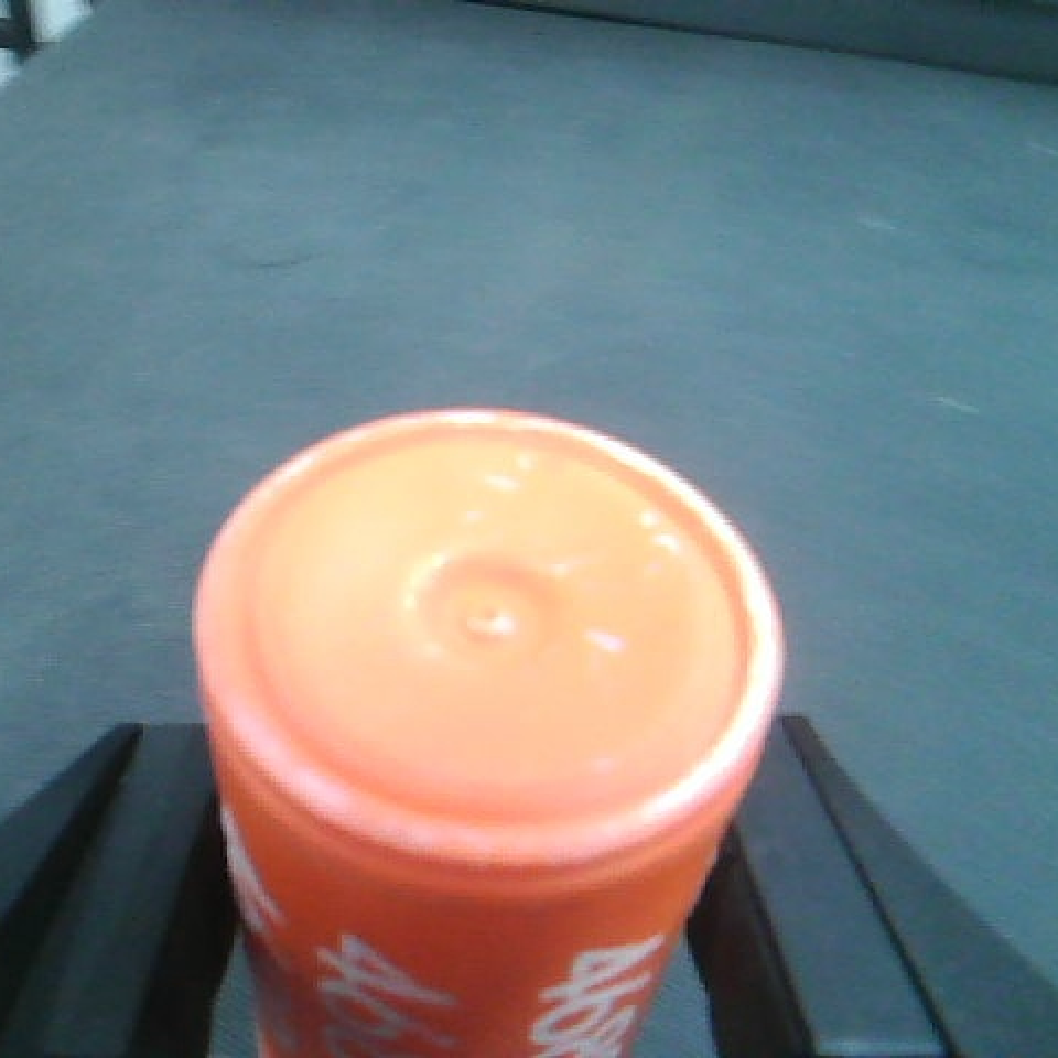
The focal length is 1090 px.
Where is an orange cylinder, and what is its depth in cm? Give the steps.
Pixel: (490, 640)
Opposite edges: (210, 733), (763, 733)
Apparent span = 763 − 210 = 553 px
Physical span ≈ 4.1 cm
Distance from the camera = focal length × physical span / apparent span = 1090 × 4.1 / 553 = 8.1 cm
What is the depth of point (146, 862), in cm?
8.9
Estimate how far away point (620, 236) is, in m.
0.456
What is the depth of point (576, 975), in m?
0.085
